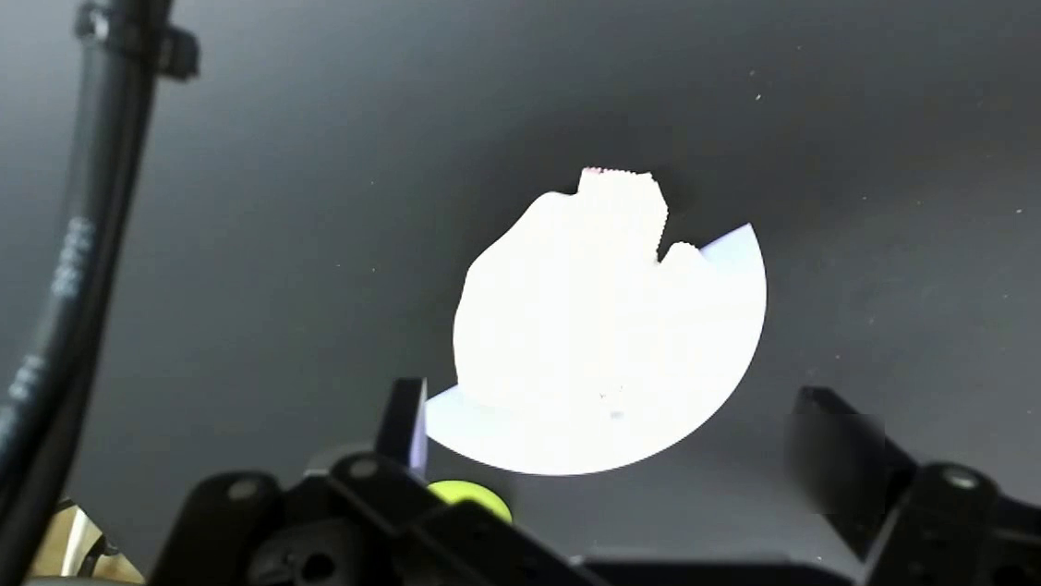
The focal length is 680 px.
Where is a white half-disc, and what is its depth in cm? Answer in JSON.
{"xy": [527, 451], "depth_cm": 49.3}
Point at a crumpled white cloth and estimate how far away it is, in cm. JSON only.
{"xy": [564, 299], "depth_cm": 42.4}
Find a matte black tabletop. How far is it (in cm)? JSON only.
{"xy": [304, 270], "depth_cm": 43.4}
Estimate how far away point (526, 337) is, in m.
0.442
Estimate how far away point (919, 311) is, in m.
0.410
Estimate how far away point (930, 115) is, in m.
0.353
